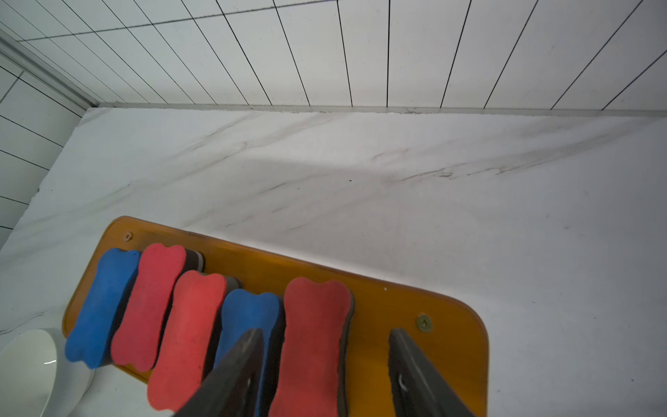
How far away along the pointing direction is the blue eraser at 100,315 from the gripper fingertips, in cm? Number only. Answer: 4.8
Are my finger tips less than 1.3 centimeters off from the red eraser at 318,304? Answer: no
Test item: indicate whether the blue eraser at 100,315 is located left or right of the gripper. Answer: left
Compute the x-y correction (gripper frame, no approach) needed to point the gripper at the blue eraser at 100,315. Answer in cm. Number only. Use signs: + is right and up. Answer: -15.3, -4.3
